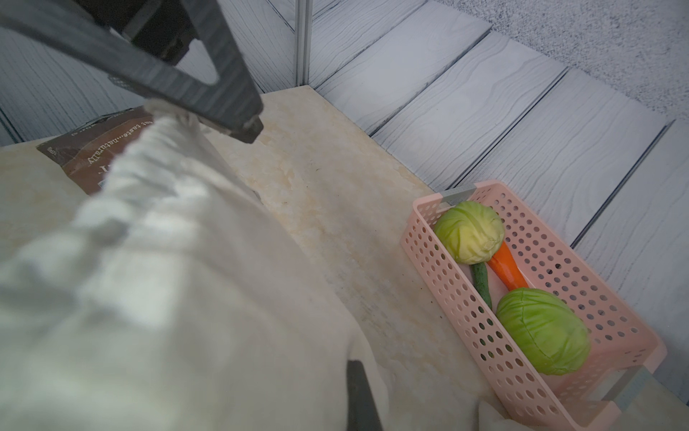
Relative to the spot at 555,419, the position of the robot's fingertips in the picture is higher.
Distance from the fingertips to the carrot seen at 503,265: 0.388 m.
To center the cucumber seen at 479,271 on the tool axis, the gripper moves 0.210 m to the right and 0.130 m down.
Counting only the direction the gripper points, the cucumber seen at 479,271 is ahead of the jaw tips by 0.243 m.
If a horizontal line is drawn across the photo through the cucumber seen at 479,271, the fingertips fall below it.
